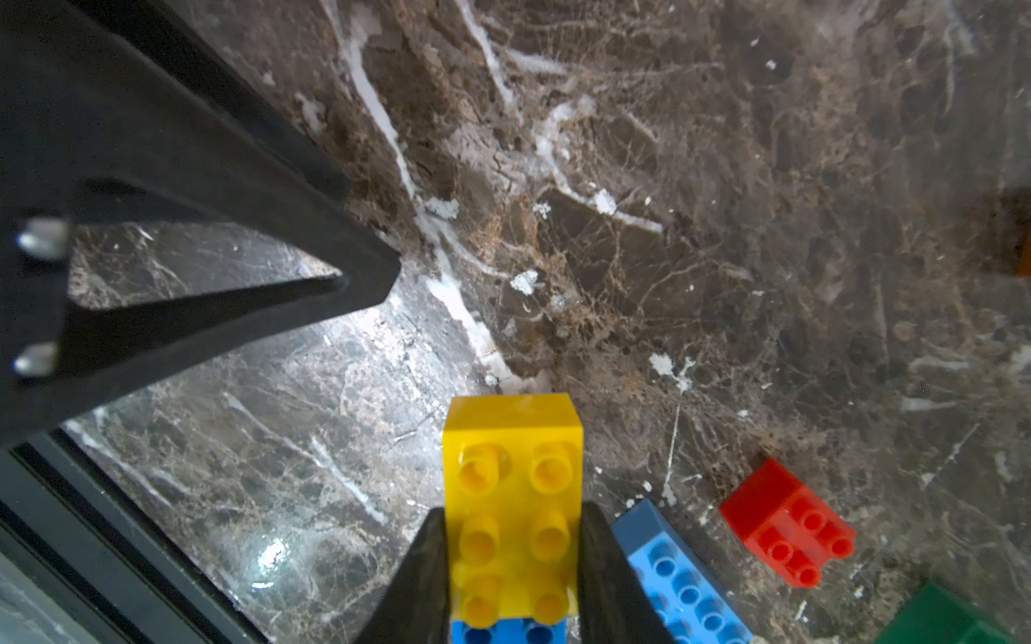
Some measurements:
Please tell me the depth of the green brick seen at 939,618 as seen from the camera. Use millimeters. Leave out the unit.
160
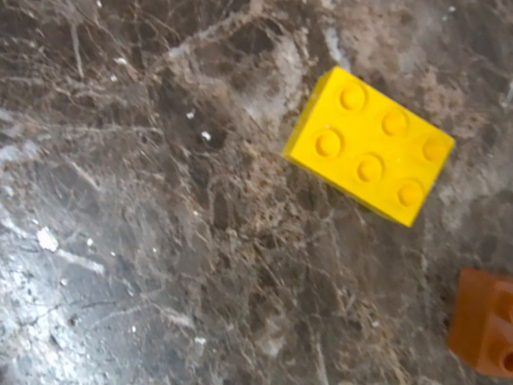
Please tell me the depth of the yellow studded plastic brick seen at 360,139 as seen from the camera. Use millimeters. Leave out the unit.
132
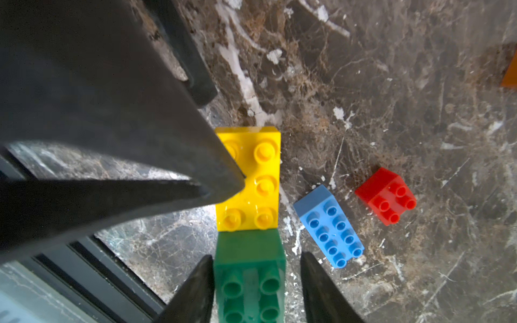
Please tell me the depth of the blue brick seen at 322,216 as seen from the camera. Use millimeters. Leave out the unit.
145
